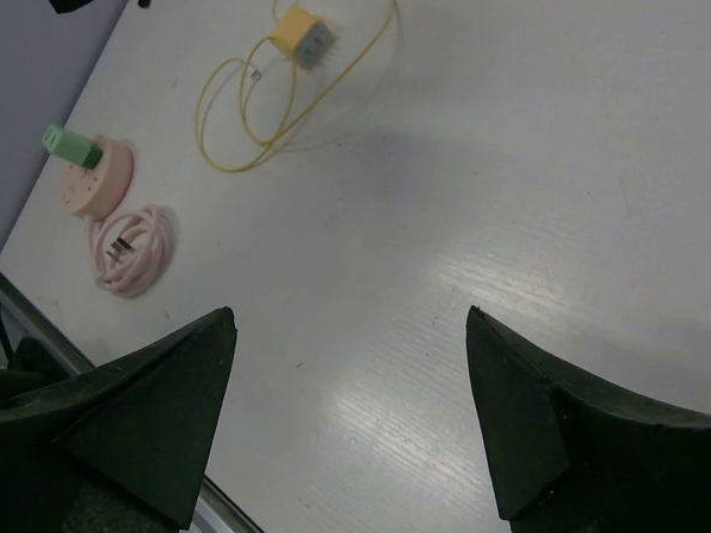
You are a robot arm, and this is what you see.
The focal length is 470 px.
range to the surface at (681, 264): 23.7 centimeters.
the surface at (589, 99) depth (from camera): 28.6 centimeters.
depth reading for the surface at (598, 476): 6.3 centimeters.
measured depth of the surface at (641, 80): 27.3 centimeters.
